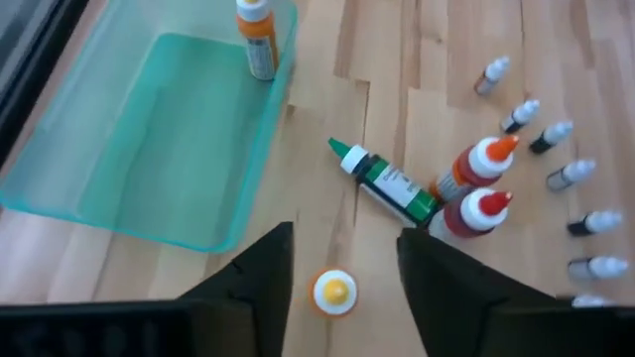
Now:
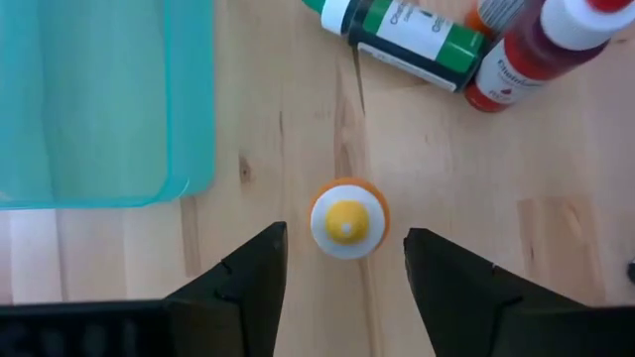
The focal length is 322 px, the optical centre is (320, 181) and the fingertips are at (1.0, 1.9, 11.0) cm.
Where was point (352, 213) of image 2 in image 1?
[341, 286]
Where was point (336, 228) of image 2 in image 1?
[330, 291]
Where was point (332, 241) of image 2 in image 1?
[326, 298]
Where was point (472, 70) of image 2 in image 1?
[427, 220]
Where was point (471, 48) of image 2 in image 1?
[428, 206]
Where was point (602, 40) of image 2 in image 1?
[490, 227]
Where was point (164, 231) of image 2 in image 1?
[189, 274]
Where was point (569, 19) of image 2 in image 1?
[471, 215]
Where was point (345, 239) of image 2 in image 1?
[335, 298]
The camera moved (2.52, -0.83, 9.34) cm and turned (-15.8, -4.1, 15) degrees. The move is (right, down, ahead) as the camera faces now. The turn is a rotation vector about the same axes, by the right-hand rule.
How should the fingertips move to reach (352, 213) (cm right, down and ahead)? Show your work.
Match in image 1: (341, 286)
Lens distortion: small
With the camera's turn undone = (341, 286) rotated by (15.8, 4.1, -15) degrees = (377, 184)
Shift in y = 184 - 213 = -29 px
Pixels from centre = 184 - 181 = 3 px
Depth = (focal length * move down - pixels from centre * move ahead) / shift = (322 * (-0.83) - 3 * 9.34) / (-29) = (-267.26 - 28.02) / (-29) = -295.28 / (-29) = 10.2 cm
Right of the camera = (x - centre x) * depth / focal length = (352 - 320) * 10.2 / 322 = 1.0 cm
Down from the camera = (y - centre y) * depth / focal length = (213 - 181) * 10.2 / 322 = 1.0 cm
Offset = (right, down, depth) - fingertips = (1.0, 1.0, 10.2) - (1.0, 1.9, 11.0) = (0.0, -0.9, -0.8) cm
Between the fingers? maybe
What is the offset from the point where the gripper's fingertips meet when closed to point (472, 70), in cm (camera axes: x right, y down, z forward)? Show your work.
Match in image 1: (427, 220)
Lens distortion: small
With the camera's turn undone = (427, 220) rotated by (15.8, 4.1, -15) degrees = (450, 98)
Shift in y = 98 - 70 = 28 px
Pixels from centre = 98 - 181 = -83 px
Depth = (focal length * move down - pixels from centre * move ahead) / shift = (322 * (-0.83) - (-83) * 9.34) / 28 = (-267.26 - (-775.22)) / 28 = 507.96 / 28 = 18.1 cm
Right of the camera: about 8.7 cm
Down from the camera: about -6.3 cm
Offset = (right, down, depth) - fingertips = (8.7, -6.3, 18.1) - (1.0, 1.9, 11.0) = (7.7, -8.2, 7.1) cm
Between the fingers? no
